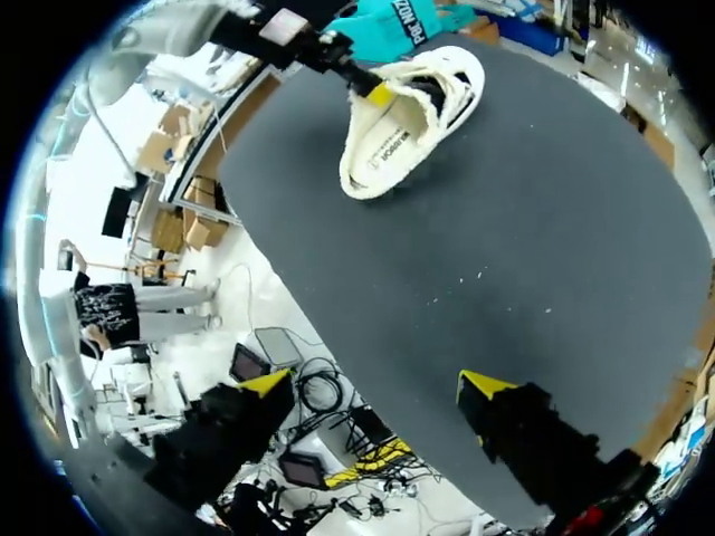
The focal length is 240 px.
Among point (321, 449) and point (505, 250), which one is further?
point (321, 449)

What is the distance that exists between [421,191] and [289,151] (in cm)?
30.9

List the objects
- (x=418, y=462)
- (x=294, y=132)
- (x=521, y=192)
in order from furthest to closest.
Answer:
(x=418, y=462) > (x=294, y=132) > (x=521, y=192)

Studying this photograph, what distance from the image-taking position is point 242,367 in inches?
37.99

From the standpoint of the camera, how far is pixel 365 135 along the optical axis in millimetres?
233

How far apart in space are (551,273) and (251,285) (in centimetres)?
167.2

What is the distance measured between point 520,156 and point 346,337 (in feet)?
1.16

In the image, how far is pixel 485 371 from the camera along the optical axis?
242 millimetres

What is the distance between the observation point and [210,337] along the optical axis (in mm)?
1712

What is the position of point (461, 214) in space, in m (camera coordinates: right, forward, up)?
(0.112, 0.271, 0.088)

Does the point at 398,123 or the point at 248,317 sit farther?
the point at 248,317

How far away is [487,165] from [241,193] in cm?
51.1

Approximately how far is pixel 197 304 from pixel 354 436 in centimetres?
165.2

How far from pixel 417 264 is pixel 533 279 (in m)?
0.15

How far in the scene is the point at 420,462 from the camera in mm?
927

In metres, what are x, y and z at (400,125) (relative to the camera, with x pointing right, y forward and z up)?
(0.031, 0.221, 0.182)

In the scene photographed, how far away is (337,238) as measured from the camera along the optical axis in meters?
0.34

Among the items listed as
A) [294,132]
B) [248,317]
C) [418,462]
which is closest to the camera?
[294,132]

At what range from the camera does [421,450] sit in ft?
0.85

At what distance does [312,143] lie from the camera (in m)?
0.39

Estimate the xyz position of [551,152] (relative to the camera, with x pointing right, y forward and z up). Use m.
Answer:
(0.255, 0.221, 0.190)

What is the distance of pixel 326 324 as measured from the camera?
332 millimetres

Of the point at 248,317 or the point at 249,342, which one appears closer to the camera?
the point at 249,342
